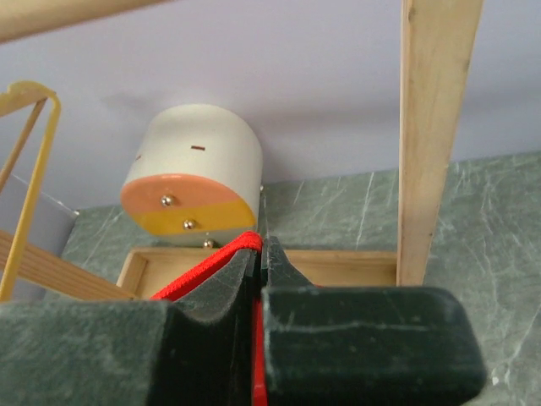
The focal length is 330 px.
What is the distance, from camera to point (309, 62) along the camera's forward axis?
0.499 meters

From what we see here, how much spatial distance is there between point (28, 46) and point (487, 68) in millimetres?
700

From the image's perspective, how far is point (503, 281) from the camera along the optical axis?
52.2 cm

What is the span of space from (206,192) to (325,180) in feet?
0.982

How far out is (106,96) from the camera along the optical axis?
0.587 metres

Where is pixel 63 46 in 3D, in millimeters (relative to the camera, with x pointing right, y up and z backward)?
(-332, 240, -511)

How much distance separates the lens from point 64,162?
0.747m

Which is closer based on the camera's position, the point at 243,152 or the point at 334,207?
the point at 243,152

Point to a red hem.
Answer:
[203,269]

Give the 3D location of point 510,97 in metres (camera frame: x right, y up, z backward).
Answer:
(0.368, 0.162, -0.518)

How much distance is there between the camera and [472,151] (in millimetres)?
629

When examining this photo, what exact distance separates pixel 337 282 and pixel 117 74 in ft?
1.689

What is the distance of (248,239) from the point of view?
13.2cm

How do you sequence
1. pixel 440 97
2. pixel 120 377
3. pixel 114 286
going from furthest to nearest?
1. pixel 114 286
2. pixel 440 97
3. pixel 120 377

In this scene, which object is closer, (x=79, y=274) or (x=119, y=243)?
(x=79, y=274)

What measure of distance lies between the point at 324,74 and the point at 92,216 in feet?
2.333

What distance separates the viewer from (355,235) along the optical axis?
25.05 inches

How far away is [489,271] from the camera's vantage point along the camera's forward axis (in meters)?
0.535

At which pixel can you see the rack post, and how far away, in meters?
(431,127), 0.120 meters
